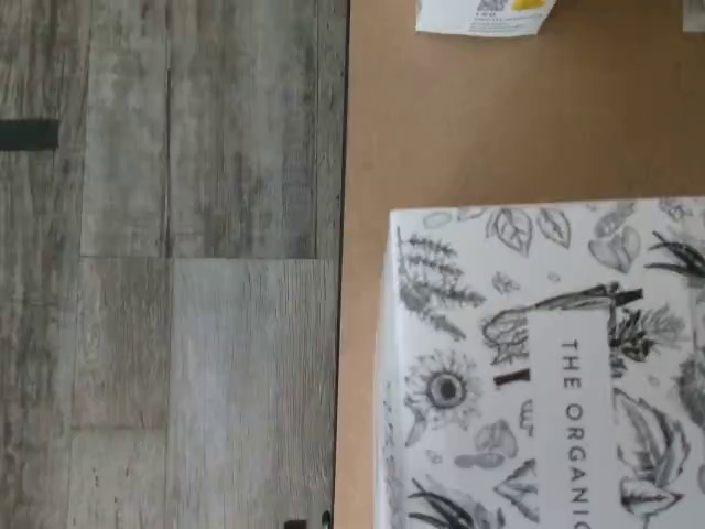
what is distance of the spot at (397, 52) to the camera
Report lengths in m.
0.320 metres

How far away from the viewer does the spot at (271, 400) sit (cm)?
37.9 centimetres

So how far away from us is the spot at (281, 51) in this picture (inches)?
15.6 inches

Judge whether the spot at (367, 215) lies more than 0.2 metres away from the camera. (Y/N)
Y

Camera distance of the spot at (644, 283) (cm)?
12.5 centimetres

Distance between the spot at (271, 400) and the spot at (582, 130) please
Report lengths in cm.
21.8 centimetres

